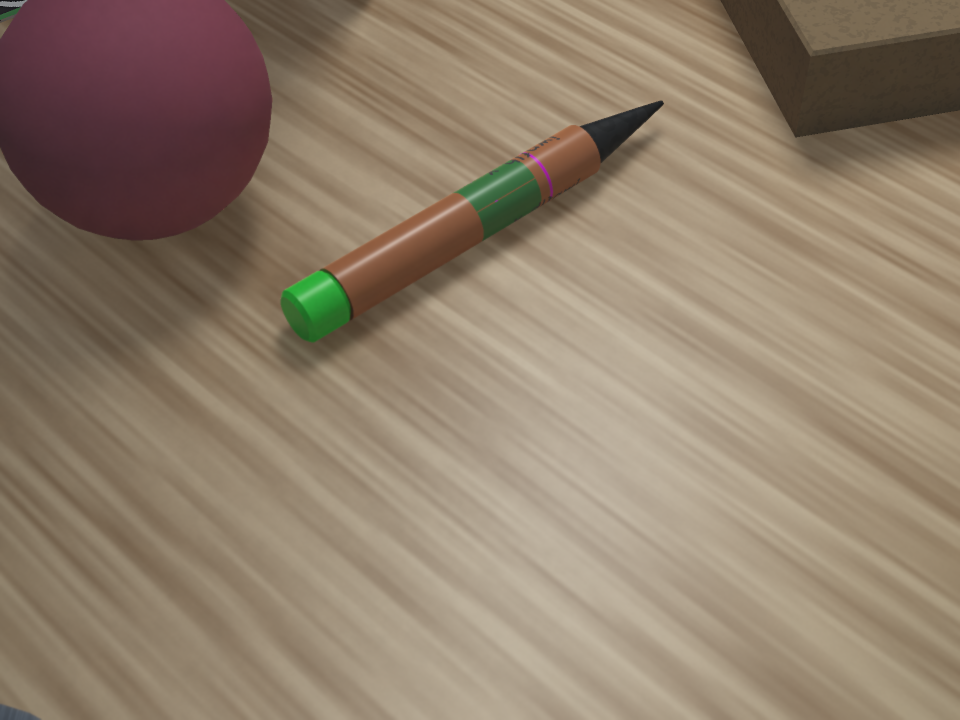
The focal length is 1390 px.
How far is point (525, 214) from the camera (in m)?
0.30
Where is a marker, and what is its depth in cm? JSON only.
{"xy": [454, 224], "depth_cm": 28.7}
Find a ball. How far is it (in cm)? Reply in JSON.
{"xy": [133, 111], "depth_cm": 26.1}
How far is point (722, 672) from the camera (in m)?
0.23
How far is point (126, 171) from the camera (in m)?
0.27
